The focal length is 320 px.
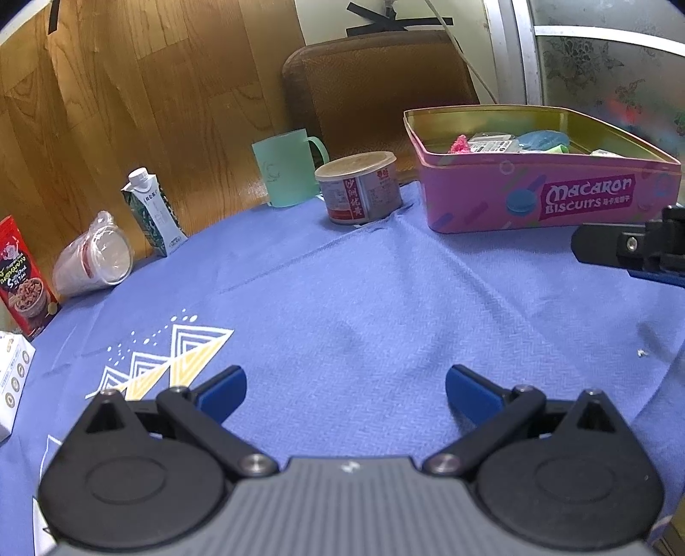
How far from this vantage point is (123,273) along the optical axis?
381 millimetres

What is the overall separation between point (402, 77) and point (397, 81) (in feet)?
0.04

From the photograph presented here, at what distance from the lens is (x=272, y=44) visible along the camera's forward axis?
38.8 centimetres

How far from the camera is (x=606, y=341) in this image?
14.8cm

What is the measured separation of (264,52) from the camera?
392 mm

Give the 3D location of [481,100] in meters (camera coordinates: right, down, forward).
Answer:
(0.273, -0.397, 0.531)

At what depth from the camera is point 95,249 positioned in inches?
13.02

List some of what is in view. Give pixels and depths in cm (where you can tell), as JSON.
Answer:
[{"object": "small carton", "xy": [152, 212], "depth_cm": 37.7}, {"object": "tipped plastic cup", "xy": [96, 257], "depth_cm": 33.3}, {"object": "red snack box", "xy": [22, 278]}, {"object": "round can", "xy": [360, 188], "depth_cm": 30.0}, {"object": "mint mug", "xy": [287, 167], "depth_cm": 41.1}]

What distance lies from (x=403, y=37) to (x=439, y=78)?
0.10 meters

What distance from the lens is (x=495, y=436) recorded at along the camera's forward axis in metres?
0.07

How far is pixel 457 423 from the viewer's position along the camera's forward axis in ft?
0.46

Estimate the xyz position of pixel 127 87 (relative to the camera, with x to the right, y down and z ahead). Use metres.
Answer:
(-0.357, -0.329, 0.334)

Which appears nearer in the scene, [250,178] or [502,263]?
[502,263]

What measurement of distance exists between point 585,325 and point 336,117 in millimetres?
461

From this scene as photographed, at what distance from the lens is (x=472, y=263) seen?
9.15 inches

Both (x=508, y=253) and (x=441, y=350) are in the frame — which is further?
(x=508, y=253)

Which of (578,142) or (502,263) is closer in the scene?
(502,263)

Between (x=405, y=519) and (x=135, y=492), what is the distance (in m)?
0.05
